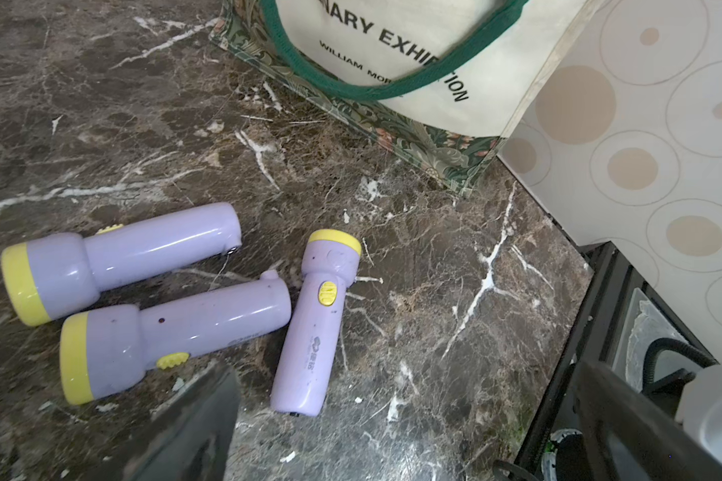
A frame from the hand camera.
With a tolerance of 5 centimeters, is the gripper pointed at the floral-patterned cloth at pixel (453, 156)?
no
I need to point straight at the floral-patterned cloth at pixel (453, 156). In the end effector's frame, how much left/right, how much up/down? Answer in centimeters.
right 5.4 centimeters / down 5.6 centimeters
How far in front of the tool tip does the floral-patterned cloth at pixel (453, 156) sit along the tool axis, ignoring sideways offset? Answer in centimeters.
30.4 centimeters
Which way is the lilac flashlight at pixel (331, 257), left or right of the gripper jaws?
left
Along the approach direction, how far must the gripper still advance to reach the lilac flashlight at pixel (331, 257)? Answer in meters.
0.151 meters
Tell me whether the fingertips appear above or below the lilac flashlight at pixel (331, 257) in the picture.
below
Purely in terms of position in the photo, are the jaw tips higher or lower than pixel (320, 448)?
higher
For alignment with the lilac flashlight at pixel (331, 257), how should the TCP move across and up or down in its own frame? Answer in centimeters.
left 5.8 centimeters / down 7.4 centimeters
